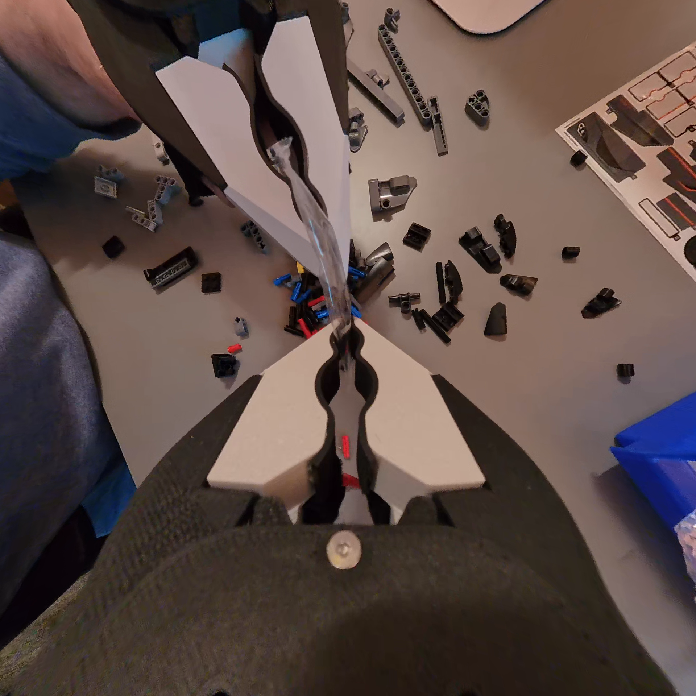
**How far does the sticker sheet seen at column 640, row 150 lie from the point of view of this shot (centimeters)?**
21.1 cm

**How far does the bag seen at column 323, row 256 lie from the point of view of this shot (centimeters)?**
12.3 cm

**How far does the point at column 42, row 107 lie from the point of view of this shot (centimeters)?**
19.7 cm

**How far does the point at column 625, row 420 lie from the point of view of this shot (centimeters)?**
19.1 cm

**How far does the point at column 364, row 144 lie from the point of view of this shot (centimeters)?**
24.9 cm

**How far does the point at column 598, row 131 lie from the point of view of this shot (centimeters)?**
21.8 cm

